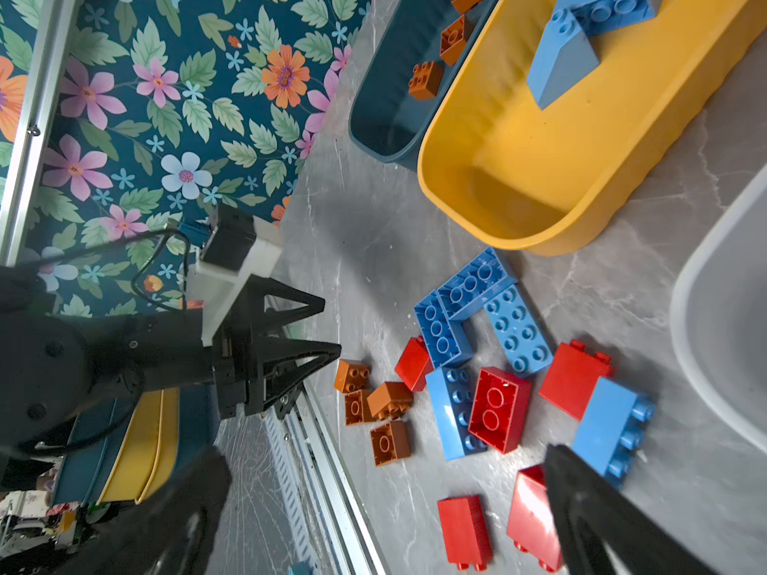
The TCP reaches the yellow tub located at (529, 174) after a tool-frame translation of 13.0 centimetres right, 4.0 centimetres up and 22.5 centimetres forward.
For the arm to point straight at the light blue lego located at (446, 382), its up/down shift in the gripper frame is 9.9 centimetres down.
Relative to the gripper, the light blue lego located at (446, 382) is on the right.
